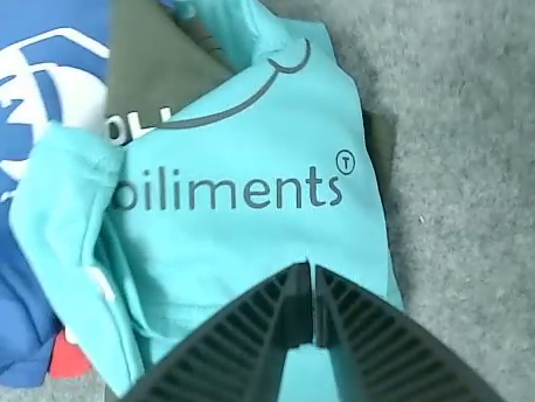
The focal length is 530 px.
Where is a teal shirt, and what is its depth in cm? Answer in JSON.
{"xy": [141, 235], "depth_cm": 22.5}
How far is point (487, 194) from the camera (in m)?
0.28
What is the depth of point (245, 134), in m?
0.22
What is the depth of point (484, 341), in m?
0.28
